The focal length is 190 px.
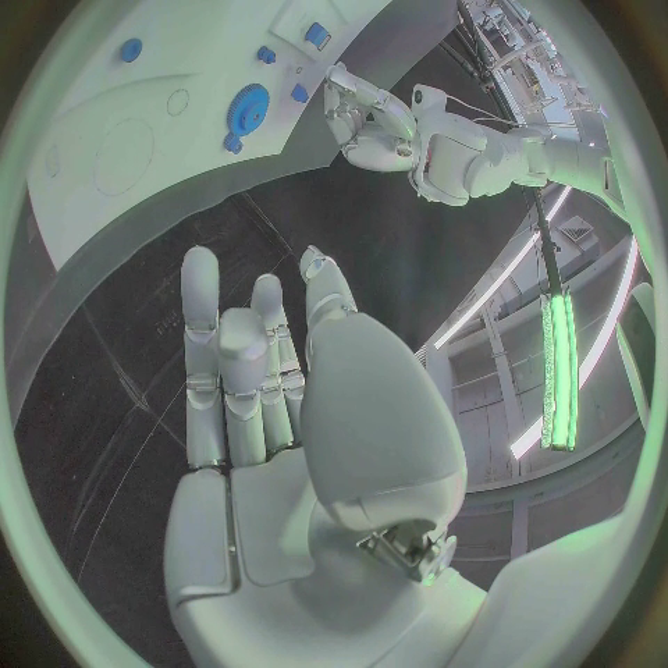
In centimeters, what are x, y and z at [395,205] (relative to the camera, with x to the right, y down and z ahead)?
(36.1, -54.0, 86.1)

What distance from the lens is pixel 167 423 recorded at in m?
0.471

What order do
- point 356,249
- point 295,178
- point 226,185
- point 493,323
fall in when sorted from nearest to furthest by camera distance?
1. point 226,185
2. point 295,178
3. point 356,249
4. point 493,323

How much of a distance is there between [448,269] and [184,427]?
147.7 cm

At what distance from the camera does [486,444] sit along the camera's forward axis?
1.868 metres

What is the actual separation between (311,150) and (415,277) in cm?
86.7

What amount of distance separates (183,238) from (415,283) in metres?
1.210

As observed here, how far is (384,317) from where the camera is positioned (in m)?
1.174

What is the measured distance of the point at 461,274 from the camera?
1.017 meters

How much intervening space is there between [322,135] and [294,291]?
1.876ft

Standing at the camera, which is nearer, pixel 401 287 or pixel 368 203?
pixel 368 203

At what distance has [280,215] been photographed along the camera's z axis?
852mm

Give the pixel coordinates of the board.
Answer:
(98, 155)

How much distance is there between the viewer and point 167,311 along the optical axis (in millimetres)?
532

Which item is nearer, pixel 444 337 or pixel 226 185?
pixel 226 185

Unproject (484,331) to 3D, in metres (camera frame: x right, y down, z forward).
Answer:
(2.371, -0.017, 2.231)

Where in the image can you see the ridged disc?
(248,106)

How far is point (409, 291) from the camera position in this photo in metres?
1.094

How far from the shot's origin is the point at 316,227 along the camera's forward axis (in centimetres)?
91.3
